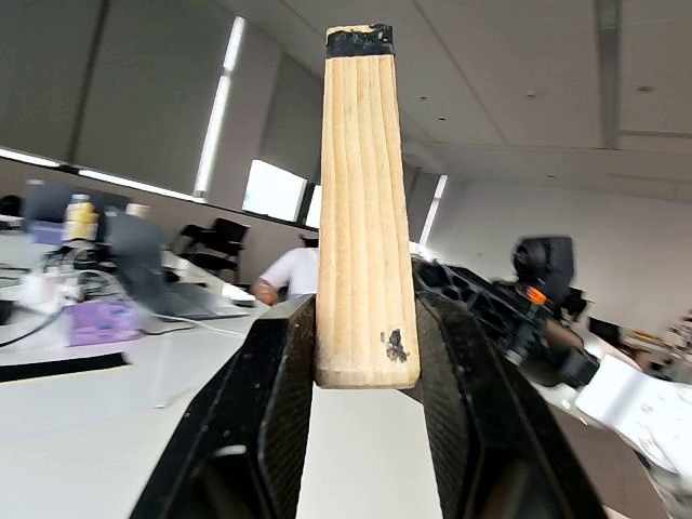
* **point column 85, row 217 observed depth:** 1102 millimetres
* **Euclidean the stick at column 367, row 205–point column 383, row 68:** 57 millimetres
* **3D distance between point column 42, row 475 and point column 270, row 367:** 466 millimetres
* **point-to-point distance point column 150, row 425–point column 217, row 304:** 582 millimetres
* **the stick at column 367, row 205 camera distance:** 106 millimetres
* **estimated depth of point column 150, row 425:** 461 millimetres
